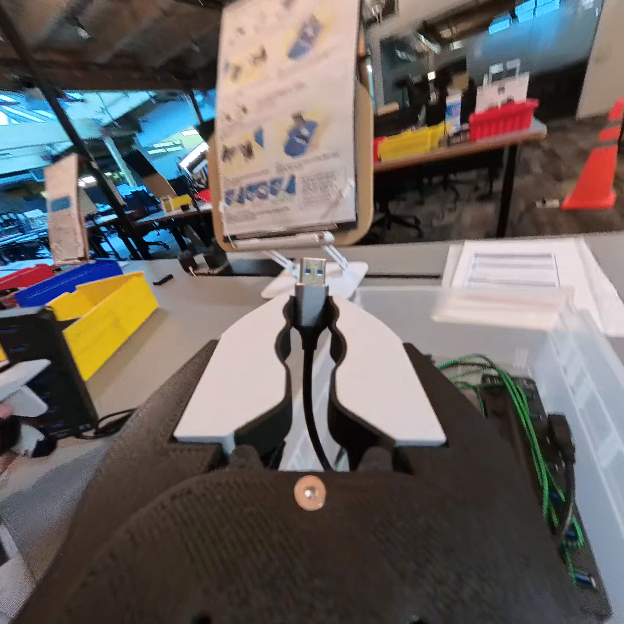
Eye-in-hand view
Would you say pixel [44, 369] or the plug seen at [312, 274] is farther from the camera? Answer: pixel [44, 369]
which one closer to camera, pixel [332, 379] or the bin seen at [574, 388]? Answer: pixel [332, 379]
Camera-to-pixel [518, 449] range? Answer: about 8.5 inches
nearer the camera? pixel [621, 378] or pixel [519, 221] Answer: pixel [621, 378]
